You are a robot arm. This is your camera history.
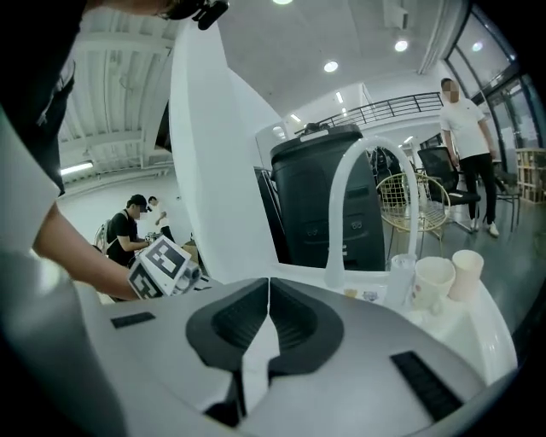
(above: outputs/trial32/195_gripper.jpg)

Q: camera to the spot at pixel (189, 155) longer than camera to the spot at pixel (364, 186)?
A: No.
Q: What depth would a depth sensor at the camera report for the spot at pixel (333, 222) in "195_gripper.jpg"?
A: Approximately 13.4 cm.
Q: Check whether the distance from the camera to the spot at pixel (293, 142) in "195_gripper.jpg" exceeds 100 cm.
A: No.
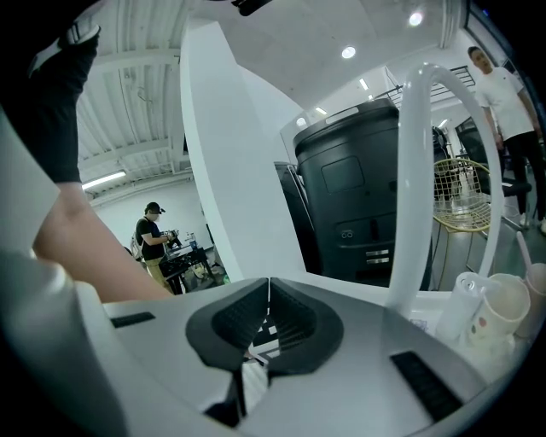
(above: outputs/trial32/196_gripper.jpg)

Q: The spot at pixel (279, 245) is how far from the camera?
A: Approximately 41.3 cm.
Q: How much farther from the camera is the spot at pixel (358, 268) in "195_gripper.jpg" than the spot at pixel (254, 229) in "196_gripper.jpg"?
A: 24.6 cm.
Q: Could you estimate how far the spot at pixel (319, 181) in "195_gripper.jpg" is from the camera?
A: Approximately 59.7 cm.
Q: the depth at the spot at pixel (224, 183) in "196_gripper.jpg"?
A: Approximately 32.3 cm.
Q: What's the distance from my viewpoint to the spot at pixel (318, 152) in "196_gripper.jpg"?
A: Approximately 50.5 cm.
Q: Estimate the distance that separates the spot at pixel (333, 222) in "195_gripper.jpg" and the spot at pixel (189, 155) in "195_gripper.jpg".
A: Approximately 44.2 cm.
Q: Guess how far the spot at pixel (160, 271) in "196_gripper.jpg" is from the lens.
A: Approximately 95.8 cm.
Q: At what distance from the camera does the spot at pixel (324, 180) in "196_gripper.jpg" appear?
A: Approximately 52.5 cm.
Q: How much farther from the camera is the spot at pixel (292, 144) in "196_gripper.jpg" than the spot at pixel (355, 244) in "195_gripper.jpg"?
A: 122.3 cm.
